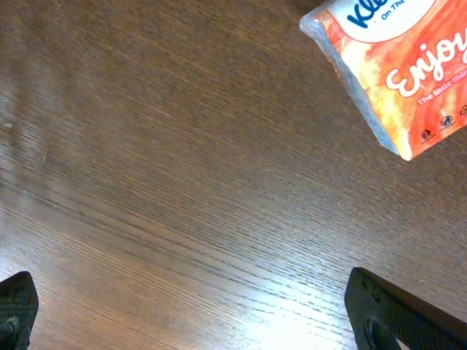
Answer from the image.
Along where the gripper points, the separation between its tips and the orange tissue pack near (x=413, y=67) is 5.3 centimeters.
In the wrist camera view, aligning the jaws with the orange tissue pack near (x=413, y=67) takes a move of 8.3 centimeters to the right and 5.7 centimeters up.
